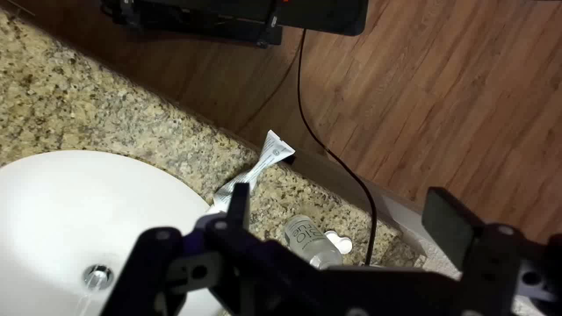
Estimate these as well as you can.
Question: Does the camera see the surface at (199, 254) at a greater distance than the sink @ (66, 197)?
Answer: no

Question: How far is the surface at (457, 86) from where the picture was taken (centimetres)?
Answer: roughly 166.1 centimetres

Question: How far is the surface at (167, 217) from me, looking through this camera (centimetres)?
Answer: roughly 59.9 centimetres

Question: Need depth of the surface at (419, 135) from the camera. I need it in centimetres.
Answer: roughly 167.2 centimetres

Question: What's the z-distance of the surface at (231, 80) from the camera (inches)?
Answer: roughly 58.1 inches

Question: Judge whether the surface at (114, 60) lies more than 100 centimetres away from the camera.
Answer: yes

